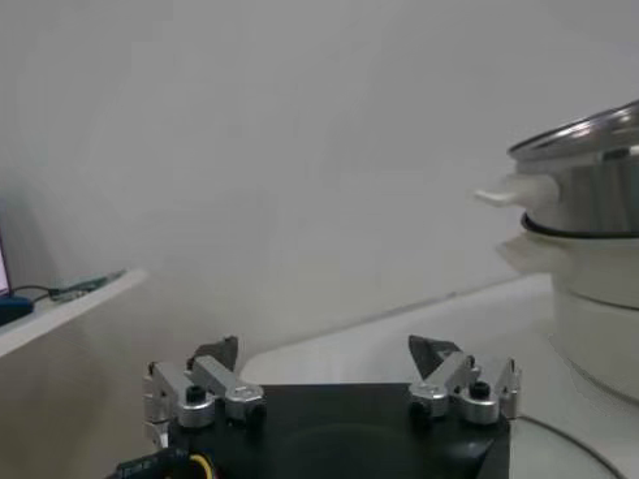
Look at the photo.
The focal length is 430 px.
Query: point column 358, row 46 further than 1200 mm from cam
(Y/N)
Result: N
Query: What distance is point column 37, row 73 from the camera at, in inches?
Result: about 27.9 in
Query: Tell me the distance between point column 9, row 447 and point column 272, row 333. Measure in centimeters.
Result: about 61.8 cm
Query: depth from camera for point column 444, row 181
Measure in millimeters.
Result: about 679 mm
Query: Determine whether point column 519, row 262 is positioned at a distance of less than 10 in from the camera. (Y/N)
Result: N
